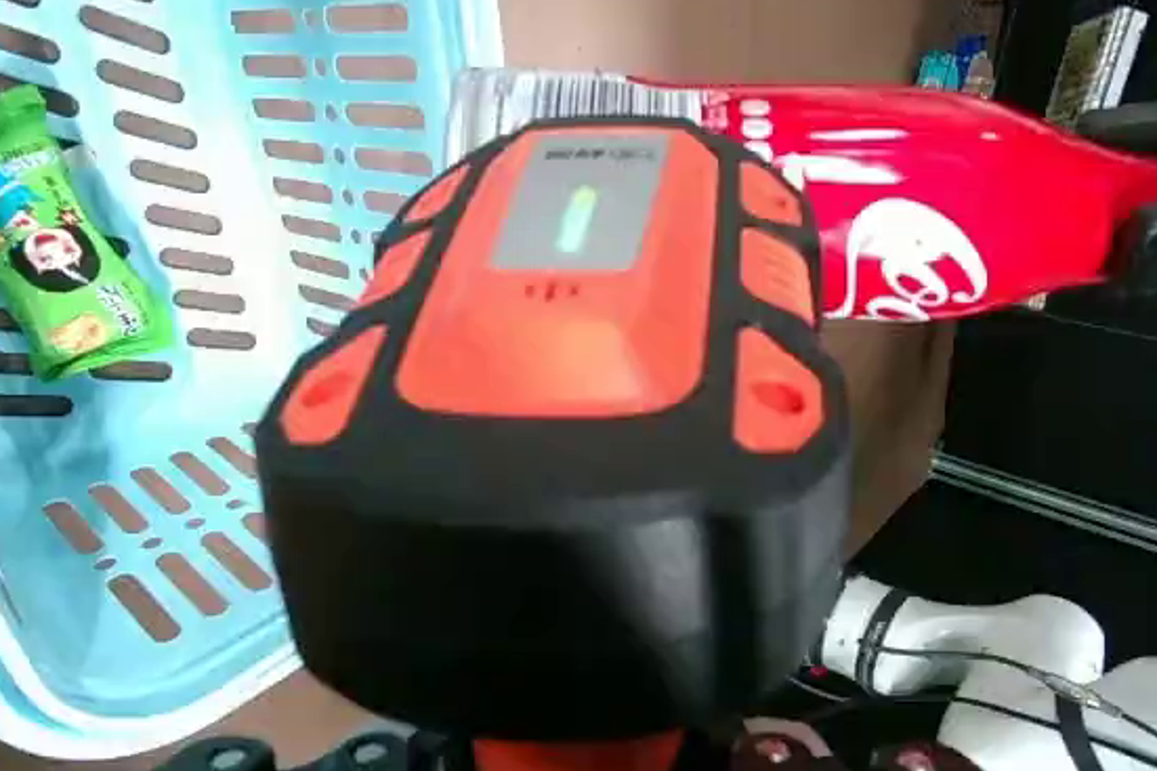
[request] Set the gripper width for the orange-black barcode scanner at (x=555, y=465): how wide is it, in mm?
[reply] 63 millimetres
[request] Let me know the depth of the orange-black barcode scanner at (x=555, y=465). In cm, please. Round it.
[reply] 7 centimetres
